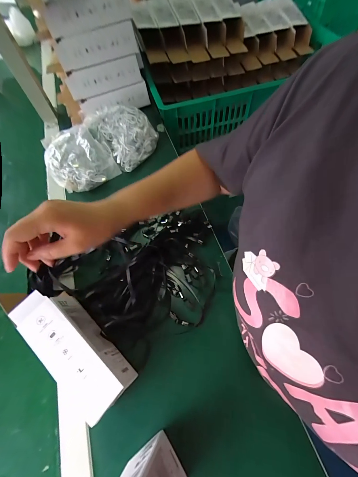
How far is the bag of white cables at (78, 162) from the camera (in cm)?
52.6
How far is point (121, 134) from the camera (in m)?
0.513
